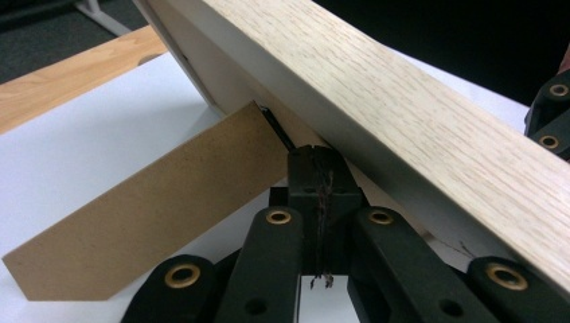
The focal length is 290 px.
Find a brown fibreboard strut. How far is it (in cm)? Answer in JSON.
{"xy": [147, 216], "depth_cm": 18.3}
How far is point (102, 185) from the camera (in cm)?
24.4
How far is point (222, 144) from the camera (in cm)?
18.5
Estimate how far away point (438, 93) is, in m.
0.085
